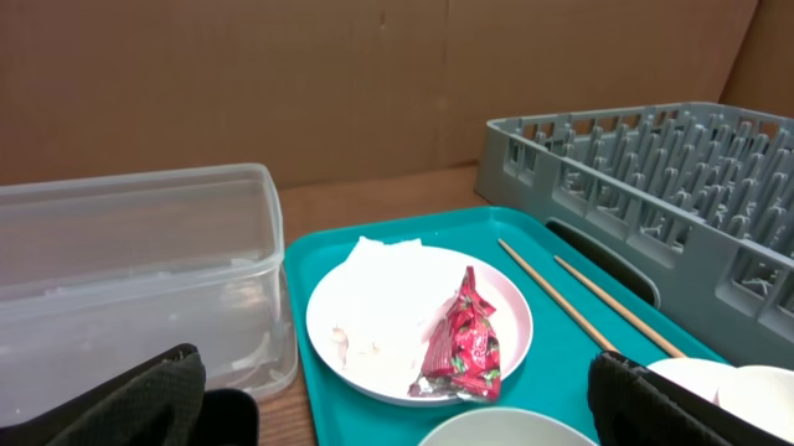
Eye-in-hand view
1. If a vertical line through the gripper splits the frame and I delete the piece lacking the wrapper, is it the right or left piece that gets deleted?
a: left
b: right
a: left
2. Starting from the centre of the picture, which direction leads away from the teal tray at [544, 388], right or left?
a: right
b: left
b: left
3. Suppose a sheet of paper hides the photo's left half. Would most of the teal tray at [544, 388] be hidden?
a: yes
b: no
b: no
